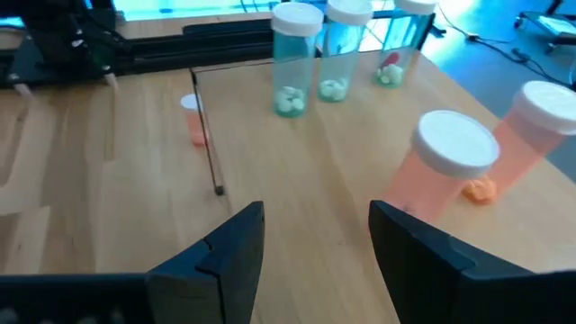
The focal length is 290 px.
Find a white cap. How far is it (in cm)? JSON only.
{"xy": [454, 144], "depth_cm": 9.6}
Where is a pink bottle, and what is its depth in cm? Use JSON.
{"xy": [538, 121], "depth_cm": 11.3}
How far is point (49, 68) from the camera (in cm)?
39.7
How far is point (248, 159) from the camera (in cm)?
16.2
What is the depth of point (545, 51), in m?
2.596
